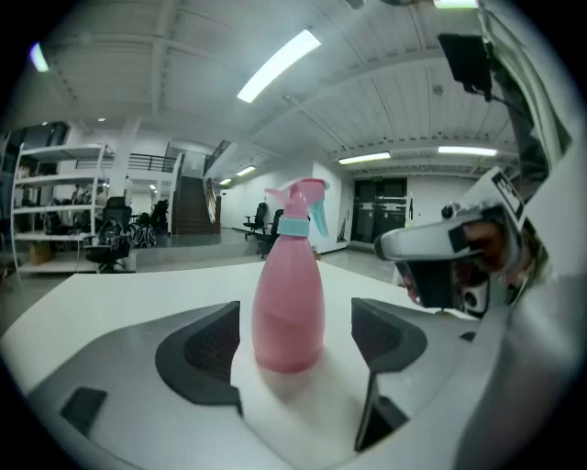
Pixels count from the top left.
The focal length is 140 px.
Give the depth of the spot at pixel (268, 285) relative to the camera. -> About 9.0 cm.
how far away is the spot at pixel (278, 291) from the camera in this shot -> About 8.6 cm.
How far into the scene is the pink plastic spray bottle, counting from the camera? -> About 8.5 cm.
